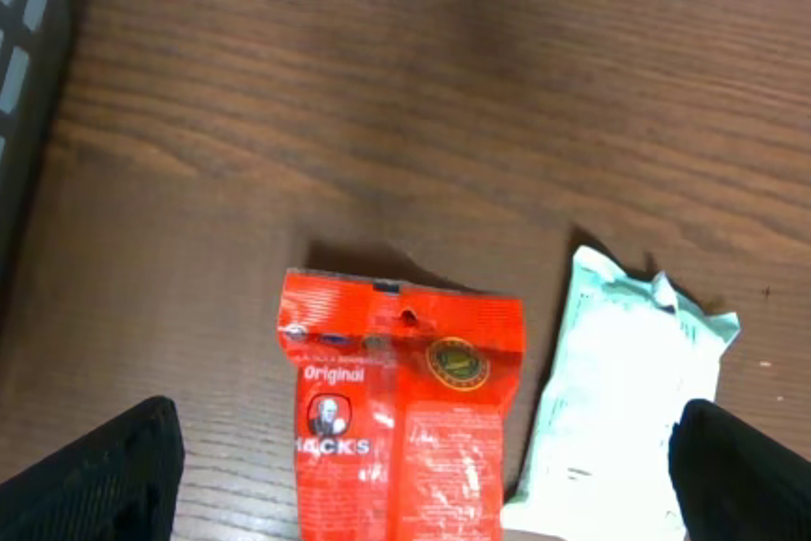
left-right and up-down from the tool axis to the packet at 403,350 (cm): left 0.7, down 9.4
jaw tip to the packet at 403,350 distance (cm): 16.8
